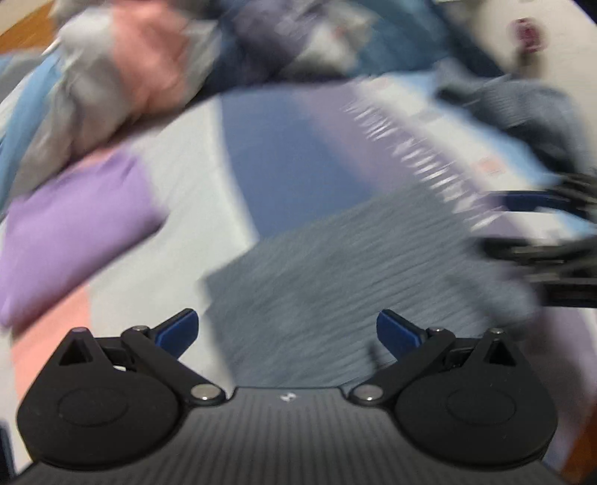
[request] Is the spot at pixel column 85, row 139 at a shallower depth than the spot at pixel column 265, row 346? True or false?
[reply] False.
[request] Is the spot at pixel column 443, row 172 at a shallower depth than the spot at pixel column 409, row 87? True or false?
[reply] True.
[request] Is the spot at pixel column 116, row 297 at a shallower depth than the spot at pixel column 193, row 327? True or false?
[reply] False.
[request] So how far away from us is the spot at pixel column 241, row 411 in this picture?
[reply] I'd say 5.4 centimeters.
[request] Next, the distance between the spot at pixel column 193, row 327 and the spot at pixel column 265, row 346.
[reply] About 6.3 centimeters, straight-line.
